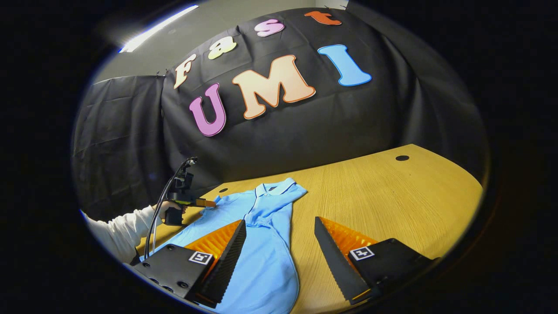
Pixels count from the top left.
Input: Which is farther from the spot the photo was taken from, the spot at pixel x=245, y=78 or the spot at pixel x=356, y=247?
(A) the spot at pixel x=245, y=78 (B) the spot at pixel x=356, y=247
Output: A
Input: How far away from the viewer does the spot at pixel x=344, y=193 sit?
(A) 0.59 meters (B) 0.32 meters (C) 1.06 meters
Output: B
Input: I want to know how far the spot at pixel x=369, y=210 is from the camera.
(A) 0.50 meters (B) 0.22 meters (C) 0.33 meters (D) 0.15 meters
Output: B
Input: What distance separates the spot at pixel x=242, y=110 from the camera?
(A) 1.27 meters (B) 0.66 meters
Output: B
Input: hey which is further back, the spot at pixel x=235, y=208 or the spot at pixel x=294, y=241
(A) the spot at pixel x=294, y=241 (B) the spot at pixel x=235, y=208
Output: B
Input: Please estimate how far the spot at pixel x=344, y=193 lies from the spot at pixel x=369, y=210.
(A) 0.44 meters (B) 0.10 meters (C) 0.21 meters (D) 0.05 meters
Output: B
